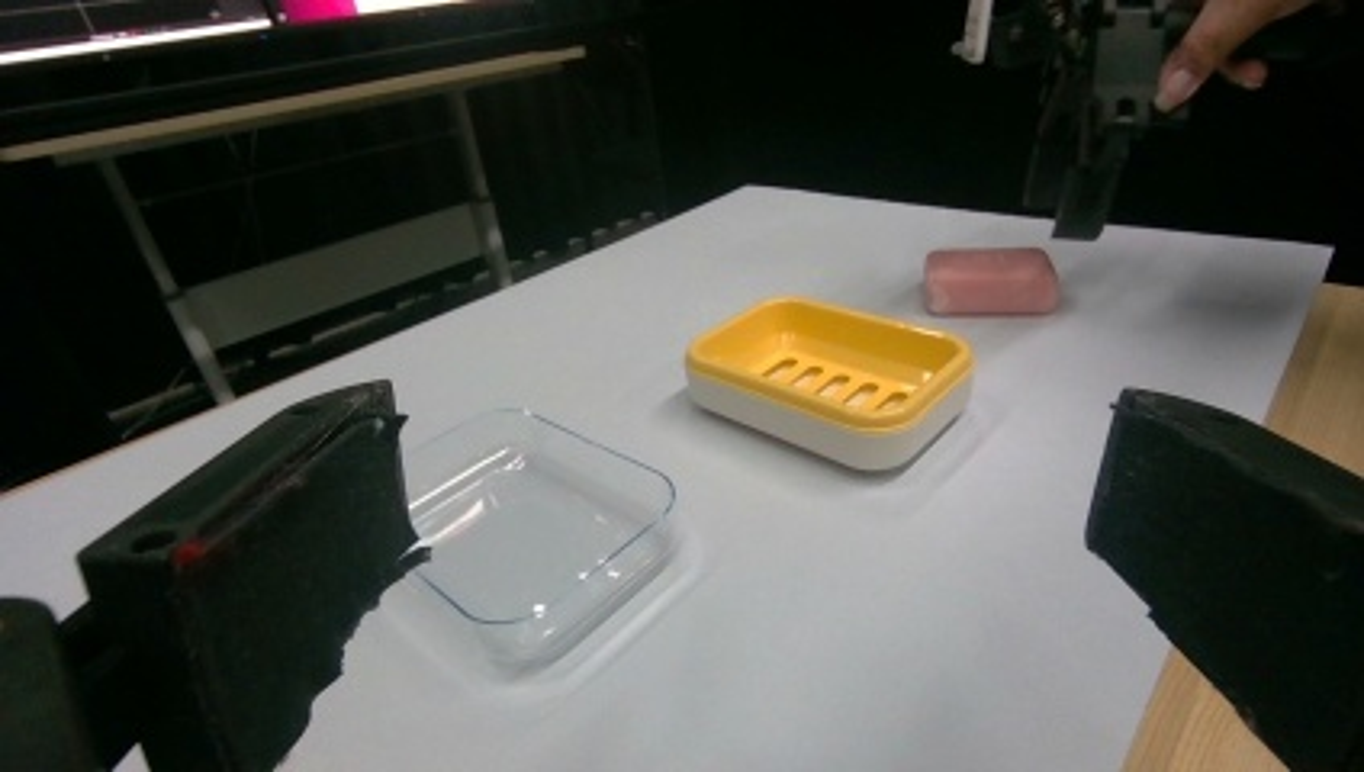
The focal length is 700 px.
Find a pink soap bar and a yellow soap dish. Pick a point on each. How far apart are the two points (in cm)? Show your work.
Pink soap bar: pixel (979, 281), depth ≈ 43.4 cm
Yellow soap dish: pixel (841, 377), depth ≈ 37.8 cm
Difference across the image ≈ 11.7 cm
Depth difference = 43.4 - 37.8 = 5.6 cm
Distance = √(difference across the image² + depth difference²) = √(11.7² + 5.6²) = 13.0 cm
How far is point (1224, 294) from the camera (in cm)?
43.5
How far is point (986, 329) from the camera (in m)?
0.429
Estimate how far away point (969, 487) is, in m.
0.305
